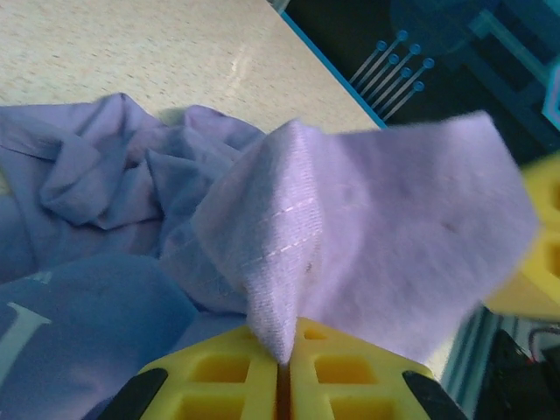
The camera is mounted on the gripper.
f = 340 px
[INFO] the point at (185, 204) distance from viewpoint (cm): 26.7
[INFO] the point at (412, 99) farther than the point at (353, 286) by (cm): 56.3
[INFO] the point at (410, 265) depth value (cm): 10.0
